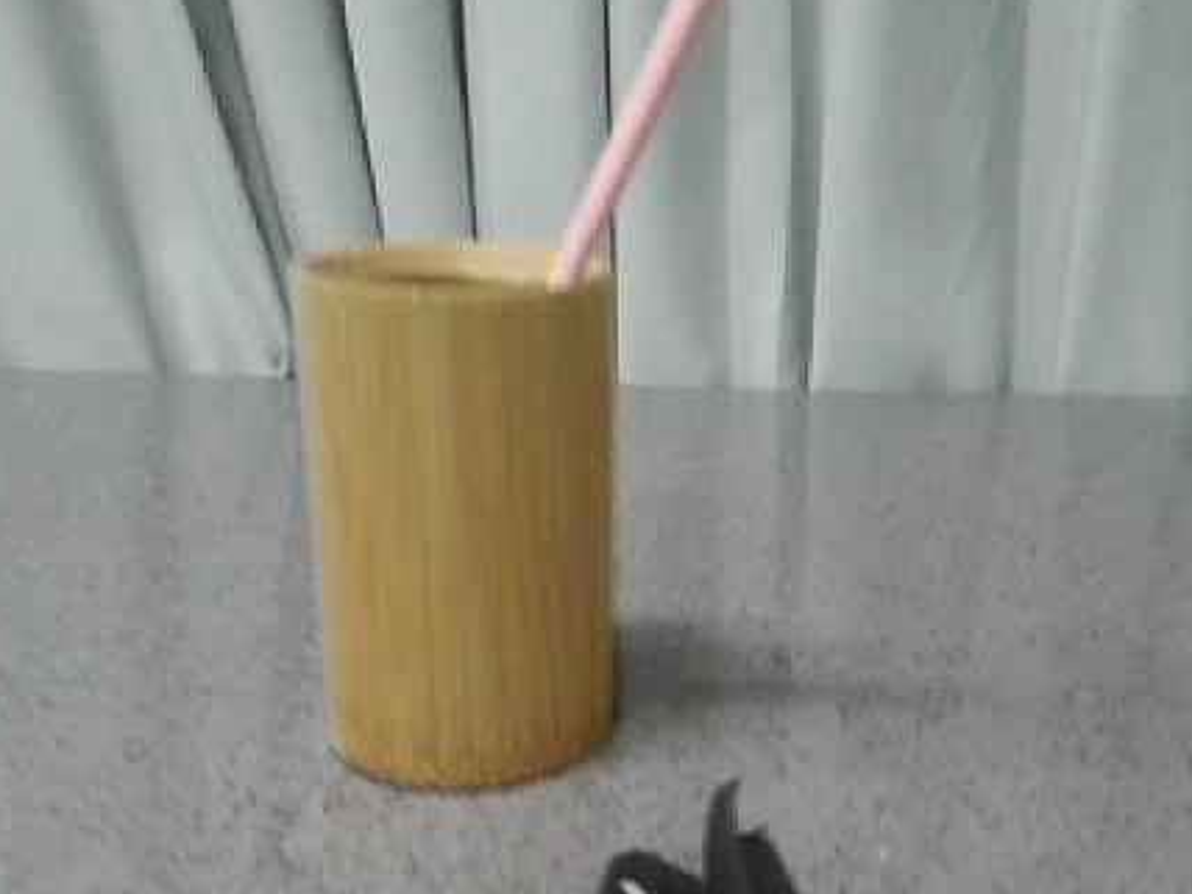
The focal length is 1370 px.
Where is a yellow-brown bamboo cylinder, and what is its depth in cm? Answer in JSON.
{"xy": [460, 508], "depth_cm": 33.4}
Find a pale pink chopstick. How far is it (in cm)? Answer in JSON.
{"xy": [639, 104], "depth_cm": 32.1}
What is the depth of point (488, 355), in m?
0.321
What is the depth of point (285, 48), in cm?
72.0
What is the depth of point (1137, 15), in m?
0.673
